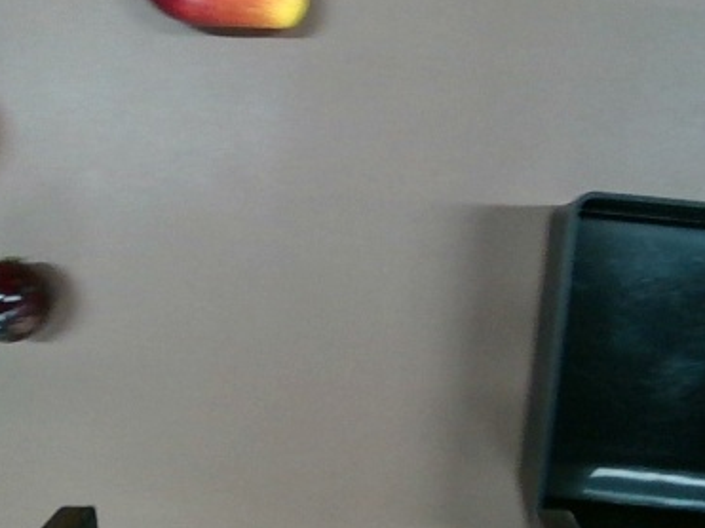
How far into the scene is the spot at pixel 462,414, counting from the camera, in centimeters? 56.3 centimeters
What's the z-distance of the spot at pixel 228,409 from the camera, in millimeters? 572 millimeters
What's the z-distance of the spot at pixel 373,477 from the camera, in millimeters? 571 millimeters
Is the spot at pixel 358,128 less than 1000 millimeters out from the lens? Yes
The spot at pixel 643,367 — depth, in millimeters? 550 millimeters
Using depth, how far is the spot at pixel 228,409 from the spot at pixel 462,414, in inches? 7.1 inches
